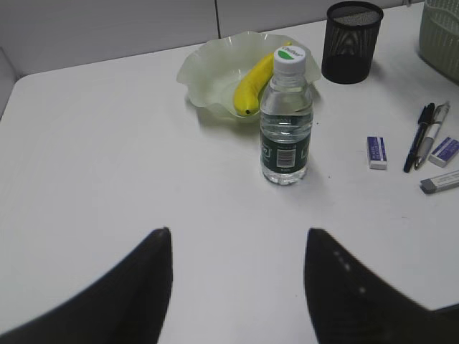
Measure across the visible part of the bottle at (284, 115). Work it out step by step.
Actual size ≈ 5.5 cm
Endpoints: (261, 115), (313, 115)
Apparent size = 313 − 261 = 52 px
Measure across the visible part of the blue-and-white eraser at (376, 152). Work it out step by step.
Actual size ≈ 2.2 cm
Endpoints: (368, 154), (385, 152)
Apparent size = √((385 − 368)² + (154 − 152)²) = 17 px
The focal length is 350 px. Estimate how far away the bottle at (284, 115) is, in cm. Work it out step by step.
Distance = focal length × actual size ÷ apparent size = 350 × 5.5 ÷ 52 = 37.0 cm
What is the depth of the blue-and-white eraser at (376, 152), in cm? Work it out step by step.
Distance = focal length × actual size ÷ apparent size = 350 × 2.2 ÷ 17 = 45.3 cm
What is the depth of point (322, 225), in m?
0.399
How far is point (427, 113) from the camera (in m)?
0.498
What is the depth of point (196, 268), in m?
0.377
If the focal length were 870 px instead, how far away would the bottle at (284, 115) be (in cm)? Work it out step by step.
Distance = focal length × actual size ÷ apparent size = 870 × 5.5 ÷ 52 = 92.0 cm
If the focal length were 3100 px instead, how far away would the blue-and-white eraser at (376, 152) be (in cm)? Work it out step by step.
Distance = focal length × actual size ÷ apparent size = 3100 × 2.2 ÷ 17 = 401.2 cm
